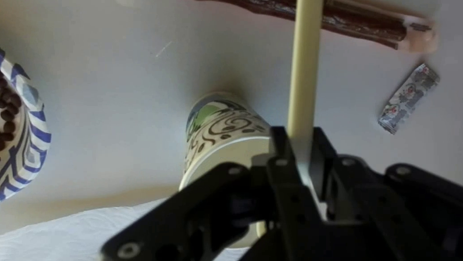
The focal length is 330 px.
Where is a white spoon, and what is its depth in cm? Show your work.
Location: (306, 50)
Edges: (290, 80), (316, 82)
Apparent size = sqrt((316 - 290)^2 + (82 - 80)^2) = 26 px
Actual size ≈ 1.2 cm
Distance = focal length * actual size / apparent size = 330 * 1.2 / 26 = 15.2 cm
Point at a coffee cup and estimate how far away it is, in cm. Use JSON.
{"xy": [223, 128], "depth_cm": 20.2}
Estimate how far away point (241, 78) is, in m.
0.29
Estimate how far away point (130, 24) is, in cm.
25.4
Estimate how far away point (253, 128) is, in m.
0.20
